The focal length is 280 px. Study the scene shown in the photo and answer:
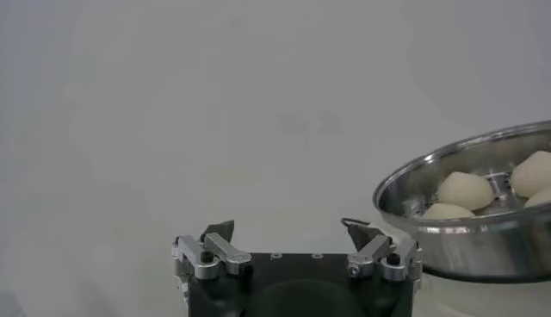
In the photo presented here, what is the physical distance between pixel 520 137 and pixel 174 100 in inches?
24.45

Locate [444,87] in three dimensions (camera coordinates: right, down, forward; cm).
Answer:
(39.5, -17.0, 66.2)

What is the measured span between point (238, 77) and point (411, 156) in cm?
44.2

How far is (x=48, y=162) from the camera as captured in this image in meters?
0.588

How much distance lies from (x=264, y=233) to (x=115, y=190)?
0.336m

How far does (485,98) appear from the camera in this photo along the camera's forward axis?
26.64 inches

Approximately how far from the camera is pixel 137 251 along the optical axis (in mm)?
618

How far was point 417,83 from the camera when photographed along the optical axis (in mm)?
653

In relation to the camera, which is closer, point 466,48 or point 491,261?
point 491,261

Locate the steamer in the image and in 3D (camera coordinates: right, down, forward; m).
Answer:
(482, 245), at (0.214, 0.090, 0.291)

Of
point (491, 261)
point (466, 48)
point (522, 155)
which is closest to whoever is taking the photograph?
point (491, 261)

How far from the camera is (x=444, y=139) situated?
2.214 feet

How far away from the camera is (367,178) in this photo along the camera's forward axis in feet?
2.164

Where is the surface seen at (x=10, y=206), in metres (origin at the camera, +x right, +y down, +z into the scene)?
(-0.558, 0.097, 0.588)

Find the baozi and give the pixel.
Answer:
[465, 189]

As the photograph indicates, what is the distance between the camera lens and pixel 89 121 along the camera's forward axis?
0.590 metres

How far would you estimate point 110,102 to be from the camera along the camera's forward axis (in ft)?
1.941

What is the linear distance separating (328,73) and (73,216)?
63.2 cm

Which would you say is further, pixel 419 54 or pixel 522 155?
pixel 419 54
